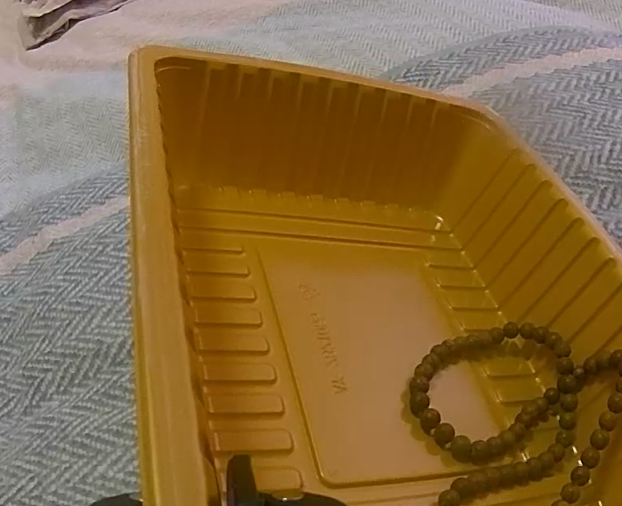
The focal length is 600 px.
Q: What's the distance from my viewpoint to the spot at pixel x=18, y=382 in millimeters? Reply in plain English.
A: Maybe 306 mm.
Q: Depth of the spot at pixel x=360, y=410 from the viewer in millimeters? Reply in plain English.
A: The depth is 217 mm.
Q: Depth reading at the spot at pixel x=50, y=80 in millimeters? Reply in plain English.
A: Approximately 594 mm.
